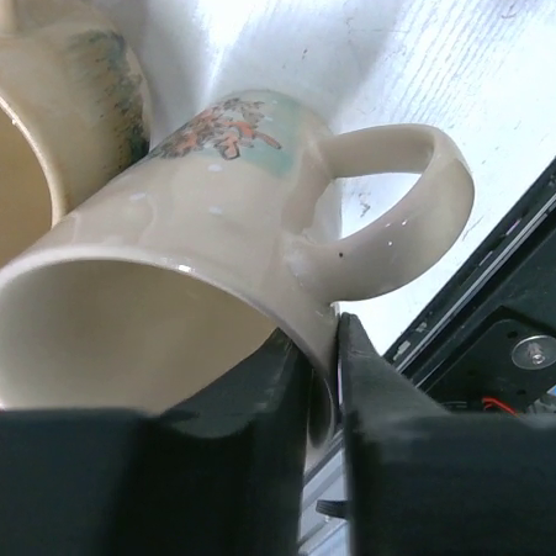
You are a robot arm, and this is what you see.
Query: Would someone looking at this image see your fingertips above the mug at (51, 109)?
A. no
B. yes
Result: A
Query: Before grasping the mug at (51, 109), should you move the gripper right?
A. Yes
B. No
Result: B
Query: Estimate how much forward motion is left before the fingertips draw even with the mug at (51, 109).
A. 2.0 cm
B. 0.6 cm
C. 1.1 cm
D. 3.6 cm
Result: D
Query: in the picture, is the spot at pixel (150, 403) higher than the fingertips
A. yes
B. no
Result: B
